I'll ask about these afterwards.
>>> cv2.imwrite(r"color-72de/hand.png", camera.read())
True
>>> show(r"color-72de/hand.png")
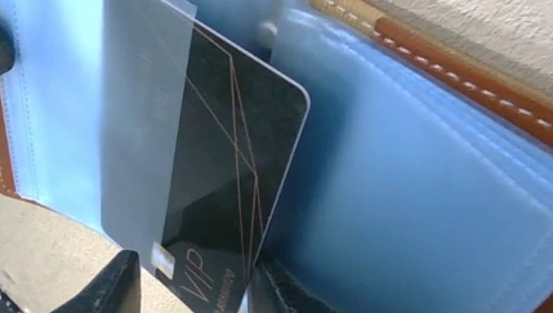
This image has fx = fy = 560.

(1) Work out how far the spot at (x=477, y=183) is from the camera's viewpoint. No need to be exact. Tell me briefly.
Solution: It's about 10cm away.
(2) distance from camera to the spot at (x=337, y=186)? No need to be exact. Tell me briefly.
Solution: About 12cm.
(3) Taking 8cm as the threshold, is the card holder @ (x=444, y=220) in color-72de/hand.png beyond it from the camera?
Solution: yep
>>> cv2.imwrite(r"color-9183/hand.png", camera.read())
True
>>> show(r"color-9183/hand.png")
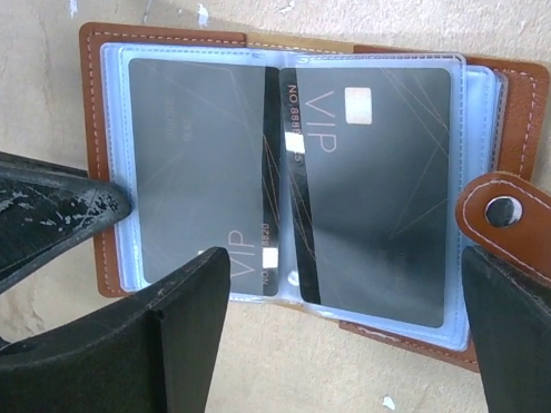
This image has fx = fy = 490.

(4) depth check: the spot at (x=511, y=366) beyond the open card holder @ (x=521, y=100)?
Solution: nope
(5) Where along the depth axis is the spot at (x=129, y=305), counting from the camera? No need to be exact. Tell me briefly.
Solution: Estimated at 10cm.
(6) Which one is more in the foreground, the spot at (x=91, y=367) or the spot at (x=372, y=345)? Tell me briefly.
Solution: The spot at (x=91, y=367), I think.
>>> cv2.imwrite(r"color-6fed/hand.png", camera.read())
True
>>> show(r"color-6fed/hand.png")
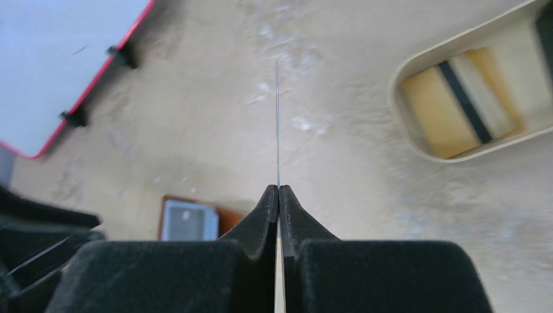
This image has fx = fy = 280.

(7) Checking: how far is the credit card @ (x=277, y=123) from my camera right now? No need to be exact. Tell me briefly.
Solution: The camera is 35cm from the credit card @ (x=277, y=123).
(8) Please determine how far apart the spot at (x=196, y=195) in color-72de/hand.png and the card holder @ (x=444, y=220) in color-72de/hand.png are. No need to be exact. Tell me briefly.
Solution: ~6cm
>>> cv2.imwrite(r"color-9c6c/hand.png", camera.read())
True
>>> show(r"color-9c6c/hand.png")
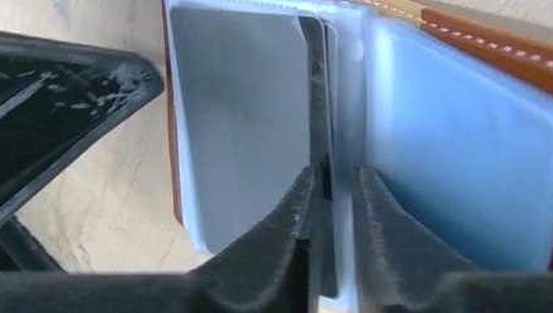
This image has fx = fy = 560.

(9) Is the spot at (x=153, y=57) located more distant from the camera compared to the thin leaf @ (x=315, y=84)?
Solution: yep
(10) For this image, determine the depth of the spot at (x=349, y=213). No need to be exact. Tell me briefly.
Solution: The camera is 15cm from the spot at (x=349, y=213).
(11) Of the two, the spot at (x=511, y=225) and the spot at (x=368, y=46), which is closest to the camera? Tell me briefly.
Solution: The spot at (x=511, y=225).
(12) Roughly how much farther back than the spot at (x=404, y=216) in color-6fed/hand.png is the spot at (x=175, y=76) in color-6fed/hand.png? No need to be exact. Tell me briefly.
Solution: Roughly 13cm.
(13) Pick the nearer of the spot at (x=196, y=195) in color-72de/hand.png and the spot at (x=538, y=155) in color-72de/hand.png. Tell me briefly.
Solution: The spot at (x=538, y=155) in color-72de/hand.png is closest.
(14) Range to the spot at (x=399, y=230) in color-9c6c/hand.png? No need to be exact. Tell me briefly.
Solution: 10cm from the camera.
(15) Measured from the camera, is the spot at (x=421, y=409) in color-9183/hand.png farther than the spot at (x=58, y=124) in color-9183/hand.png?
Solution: nope
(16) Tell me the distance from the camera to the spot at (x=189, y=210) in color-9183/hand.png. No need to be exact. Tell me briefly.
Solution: It's roughly 19cm from the lens.
